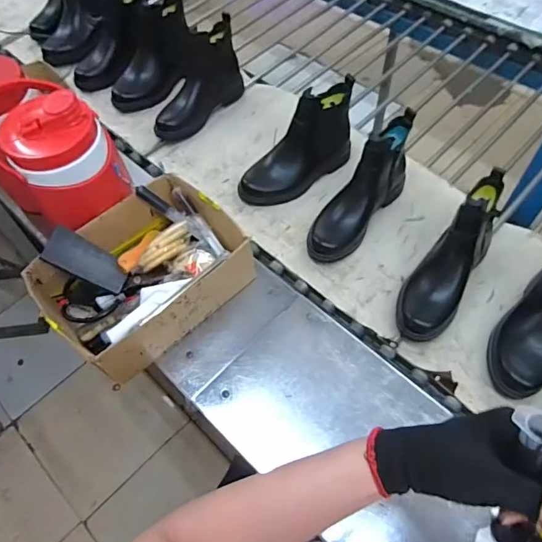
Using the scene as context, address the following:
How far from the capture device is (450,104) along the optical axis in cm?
106.1

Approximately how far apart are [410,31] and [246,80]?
0.433 metres

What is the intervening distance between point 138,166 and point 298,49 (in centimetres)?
61.3

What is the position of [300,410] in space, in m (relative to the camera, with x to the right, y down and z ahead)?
(0.040, 0.191, 0.600)

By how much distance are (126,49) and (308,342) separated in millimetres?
791

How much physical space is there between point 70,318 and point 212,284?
220 mm

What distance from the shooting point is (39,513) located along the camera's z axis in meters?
1.214

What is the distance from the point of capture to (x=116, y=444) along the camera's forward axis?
1312 millimetres

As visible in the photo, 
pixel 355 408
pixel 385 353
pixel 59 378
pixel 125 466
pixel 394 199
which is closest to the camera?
pixel 355 408

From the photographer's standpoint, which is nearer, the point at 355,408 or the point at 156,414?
the point at 355,408

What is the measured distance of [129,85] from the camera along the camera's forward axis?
979mm

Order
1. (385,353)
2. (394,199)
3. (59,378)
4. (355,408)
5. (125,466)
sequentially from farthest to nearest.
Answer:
(59,378) > (125,466) > (394,199) > (385,353) > (355,408)

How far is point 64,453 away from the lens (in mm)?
1306

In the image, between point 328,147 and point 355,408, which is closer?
point 355,408

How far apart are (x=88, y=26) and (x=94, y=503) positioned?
1.241m

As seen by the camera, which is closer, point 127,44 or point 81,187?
point 81,187

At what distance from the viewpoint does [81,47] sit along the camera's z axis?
111.2cm

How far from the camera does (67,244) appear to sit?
63.0cm

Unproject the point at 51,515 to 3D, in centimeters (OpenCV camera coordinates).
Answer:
(-61.1, 67.9, 120.9)

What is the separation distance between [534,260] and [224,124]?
0.652 meters

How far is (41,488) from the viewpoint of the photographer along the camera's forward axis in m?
1.250

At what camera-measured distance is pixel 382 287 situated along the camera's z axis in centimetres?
72.6

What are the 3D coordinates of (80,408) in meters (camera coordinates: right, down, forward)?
(-0.589, 0.427, 1.364)
